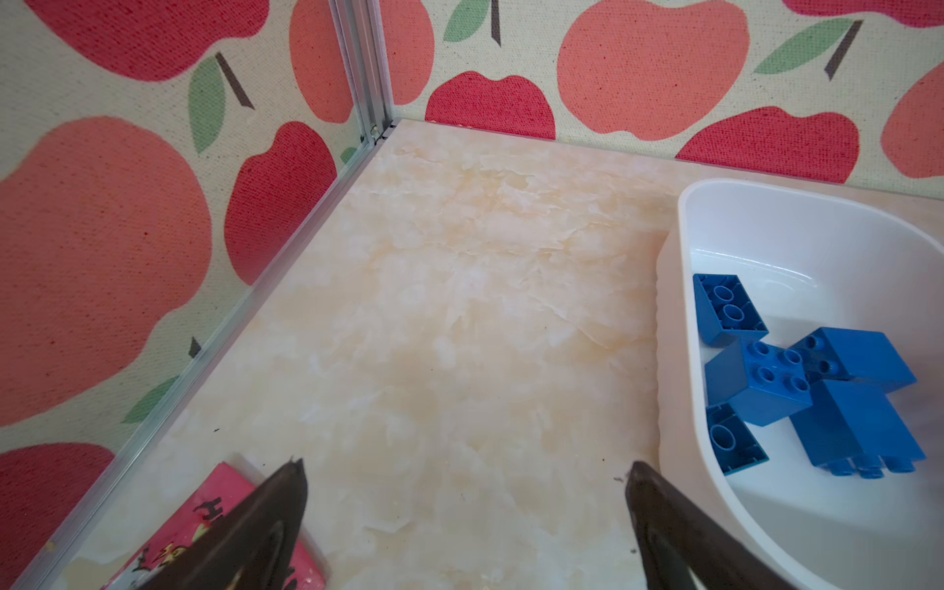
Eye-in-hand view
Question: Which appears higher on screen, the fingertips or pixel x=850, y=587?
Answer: the fingertips

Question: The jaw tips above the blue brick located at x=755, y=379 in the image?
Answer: no

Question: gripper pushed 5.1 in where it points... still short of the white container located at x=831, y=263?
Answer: yes

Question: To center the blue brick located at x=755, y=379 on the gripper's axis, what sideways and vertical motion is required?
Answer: 6.6 in right, 1.6 in down

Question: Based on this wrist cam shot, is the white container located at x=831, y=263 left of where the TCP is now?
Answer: no

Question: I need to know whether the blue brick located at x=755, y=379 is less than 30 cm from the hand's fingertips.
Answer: yes

